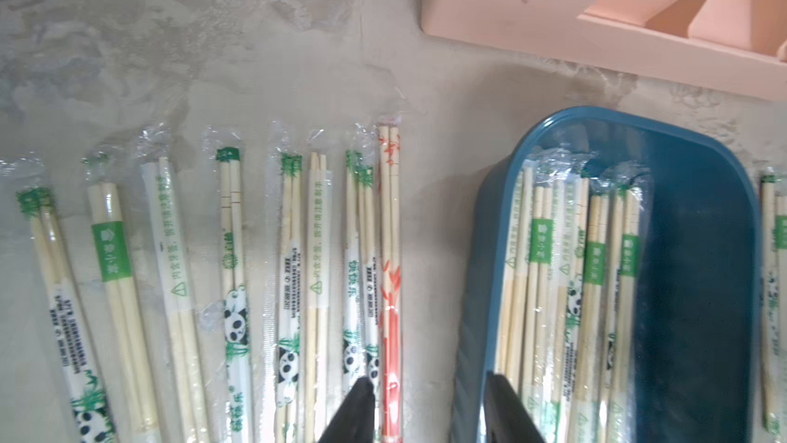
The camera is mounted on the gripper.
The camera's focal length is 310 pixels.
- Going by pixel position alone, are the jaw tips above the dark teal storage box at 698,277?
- No.
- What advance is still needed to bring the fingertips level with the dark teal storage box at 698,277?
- Still 103 millimeters.
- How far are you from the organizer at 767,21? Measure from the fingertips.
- roughly 312 millimeters
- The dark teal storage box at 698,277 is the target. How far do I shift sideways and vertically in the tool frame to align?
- The gripper should go 174 millimeters right and 37 millimeters down.
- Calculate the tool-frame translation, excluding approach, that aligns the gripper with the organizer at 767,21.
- The in-plane displacement from the gripper axis to the organizer at 767,21 amounts to 229 millimeters right and 103 millimeters up.
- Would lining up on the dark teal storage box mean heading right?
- yes
